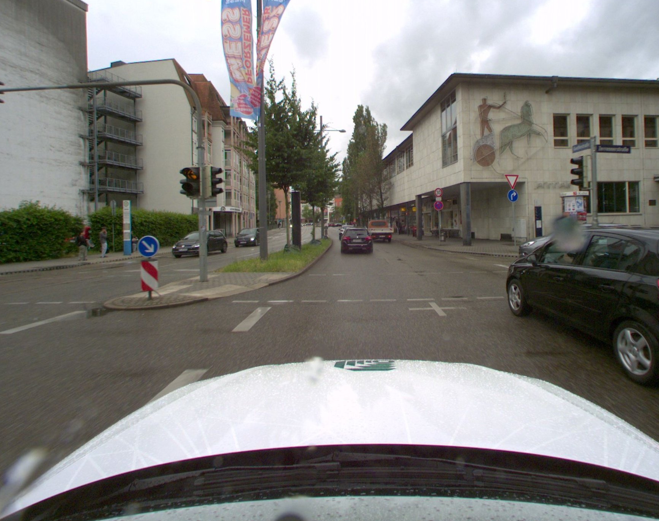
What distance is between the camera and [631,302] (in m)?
3.32

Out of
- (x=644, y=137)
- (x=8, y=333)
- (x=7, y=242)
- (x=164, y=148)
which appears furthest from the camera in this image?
(x=164, y=148)

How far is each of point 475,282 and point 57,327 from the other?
8.55 metres

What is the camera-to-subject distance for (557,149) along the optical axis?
21068mm

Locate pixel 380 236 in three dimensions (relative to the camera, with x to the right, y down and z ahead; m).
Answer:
(4.48, -2.09, 30.92)

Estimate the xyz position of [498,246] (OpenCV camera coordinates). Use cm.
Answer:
(975, -78, 2038)

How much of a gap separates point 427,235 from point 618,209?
17.2m

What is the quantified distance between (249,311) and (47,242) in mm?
19586

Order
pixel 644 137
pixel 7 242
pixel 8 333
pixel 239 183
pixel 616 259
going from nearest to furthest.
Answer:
pixel 616 259, pixel 8 333, pixel 7 242, pixel 644 137, pixel 239 183

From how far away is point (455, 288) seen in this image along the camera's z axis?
8437 millimetres

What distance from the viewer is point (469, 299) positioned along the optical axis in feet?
23.6

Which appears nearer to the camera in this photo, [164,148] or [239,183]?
[164,148]

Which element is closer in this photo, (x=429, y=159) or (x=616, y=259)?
(x=616, y=259)

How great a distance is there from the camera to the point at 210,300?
26.3 feet

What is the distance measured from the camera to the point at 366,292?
8.44m

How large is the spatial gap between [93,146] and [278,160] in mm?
43902

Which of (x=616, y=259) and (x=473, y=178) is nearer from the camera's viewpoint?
(x=616, y=259)

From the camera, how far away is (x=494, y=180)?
831 inches

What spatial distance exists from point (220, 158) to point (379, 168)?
21524mm

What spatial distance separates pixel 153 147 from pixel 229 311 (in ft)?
149

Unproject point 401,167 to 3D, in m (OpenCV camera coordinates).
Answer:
(8.59, -10.80, 41.93)

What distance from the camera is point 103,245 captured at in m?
22.5

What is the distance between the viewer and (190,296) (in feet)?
26.9
